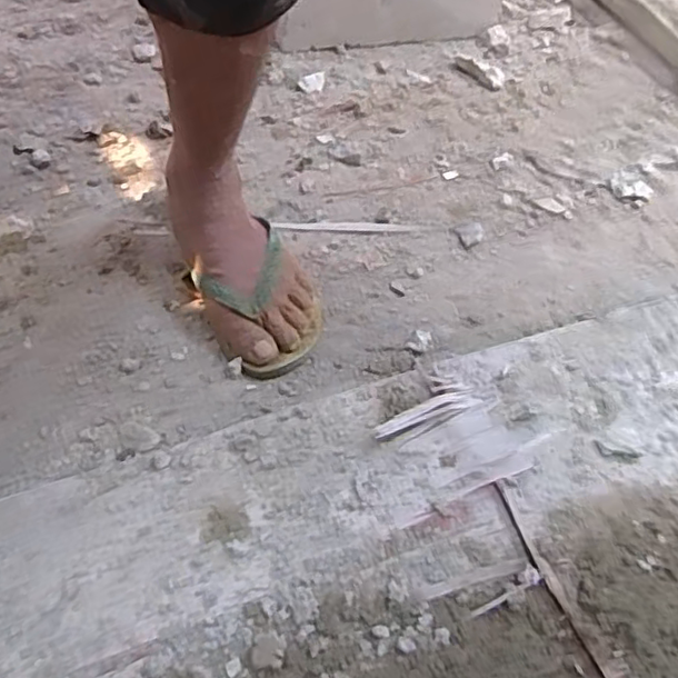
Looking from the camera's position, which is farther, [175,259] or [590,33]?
[590,33]

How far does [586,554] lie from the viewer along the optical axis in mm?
509

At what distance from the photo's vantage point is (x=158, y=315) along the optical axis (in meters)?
0.686

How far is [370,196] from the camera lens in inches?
32.46

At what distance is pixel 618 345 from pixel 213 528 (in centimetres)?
39.9

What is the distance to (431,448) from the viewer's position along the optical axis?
0.559m

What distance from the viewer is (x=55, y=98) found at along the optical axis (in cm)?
83.6

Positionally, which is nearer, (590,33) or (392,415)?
(392,415)

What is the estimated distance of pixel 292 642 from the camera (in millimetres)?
459

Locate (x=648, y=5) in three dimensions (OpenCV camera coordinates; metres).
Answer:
(0.470, -0.509, 1.098)

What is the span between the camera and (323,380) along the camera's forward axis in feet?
2.139

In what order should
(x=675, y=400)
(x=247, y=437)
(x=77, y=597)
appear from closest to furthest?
(x=77, y=597), (x=247, y=437), (x=675, y=400)

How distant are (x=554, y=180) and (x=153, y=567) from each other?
67.5 cm

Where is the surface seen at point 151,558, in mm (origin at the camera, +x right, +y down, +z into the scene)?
(-135, 158, 486)

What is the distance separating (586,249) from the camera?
80.8cm

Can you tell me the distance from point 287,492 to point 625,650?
0.252 metres

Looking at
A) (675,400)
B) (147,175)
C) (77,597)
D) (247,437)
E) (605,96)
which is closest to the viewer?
(77,597)

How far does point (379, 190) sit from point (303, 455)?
0.403 metres

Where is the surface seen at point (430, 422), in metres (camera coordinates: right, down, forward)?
(0.074, 0.069, 0.571)

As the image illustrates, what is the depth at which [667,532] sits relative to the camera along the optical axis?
0.536 m

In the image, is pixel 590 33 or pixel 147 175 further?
pixel 590 33

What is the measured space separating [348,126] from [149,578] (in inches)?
24.91

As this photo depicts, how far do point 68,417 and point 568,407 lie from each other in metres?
0.433
